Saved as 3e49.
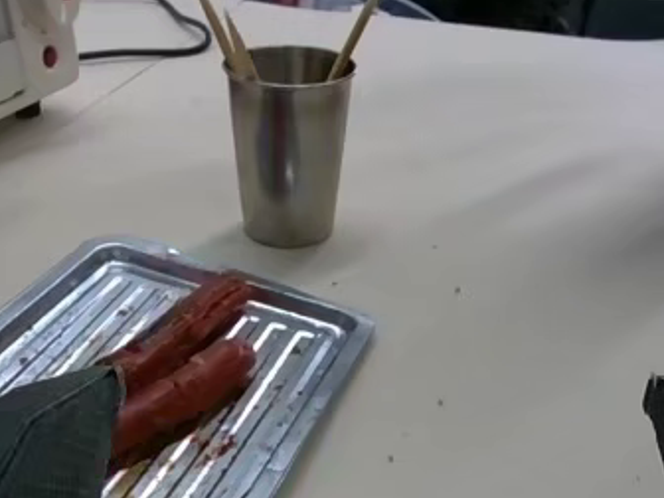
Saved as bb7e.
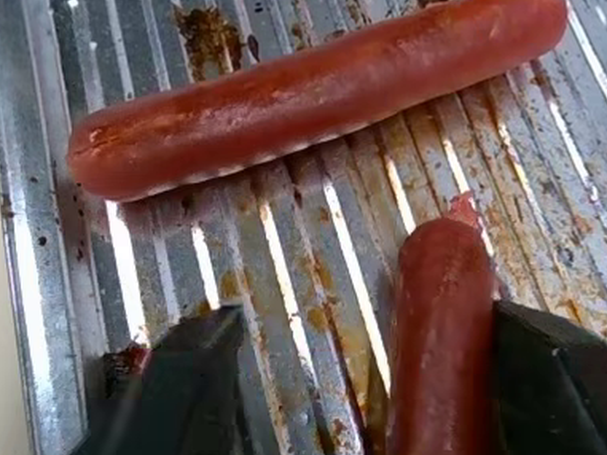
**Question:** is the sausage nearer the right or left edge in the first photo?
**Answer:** Left.

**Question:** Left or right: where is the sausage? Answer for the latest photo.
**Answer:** Left.

